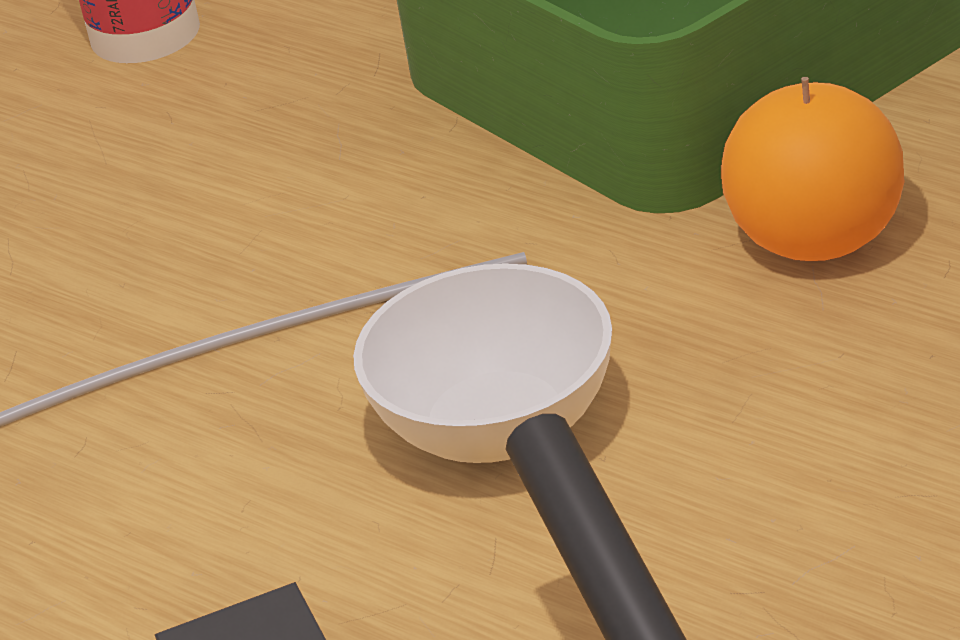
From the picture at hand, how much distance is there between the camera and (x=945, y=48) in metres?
1.16

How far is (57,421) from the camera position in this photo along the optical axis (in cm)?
104.8

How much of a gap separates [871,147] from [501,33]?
170mm

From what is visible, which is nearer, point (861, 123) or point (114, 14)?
point (861, 123)

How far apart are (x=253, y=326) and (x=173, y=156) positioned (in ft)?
0.46

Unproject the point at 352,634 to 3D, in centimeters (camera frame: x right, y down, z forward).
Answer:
(-4.2, 10.5, 93.4)

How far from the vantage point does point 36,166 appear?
1.19m

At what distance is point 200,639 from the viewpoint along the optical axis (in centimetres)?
90.6

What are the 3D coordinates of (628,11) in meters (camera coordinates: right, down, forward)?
(0.064, -0.134, 1.217)

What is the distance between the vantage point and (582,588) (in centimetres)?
85.5

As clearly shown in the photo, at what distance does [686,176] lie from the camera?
1090mm

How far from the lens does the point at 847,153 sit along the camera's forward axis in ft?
3.35

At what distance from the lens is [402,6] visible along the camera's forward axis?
1171 millimetres

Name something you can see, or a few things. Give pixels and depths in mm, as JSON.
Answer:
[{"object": "bowl", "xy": [483, 357], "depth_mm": 1030}]

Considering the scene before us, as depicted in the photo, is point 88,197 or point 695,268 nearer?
point 695,268

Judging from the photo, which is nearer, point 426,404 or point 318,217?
point 426,404

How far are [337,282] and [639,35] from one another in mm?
195

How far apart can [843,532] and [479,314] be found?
0.17 meters
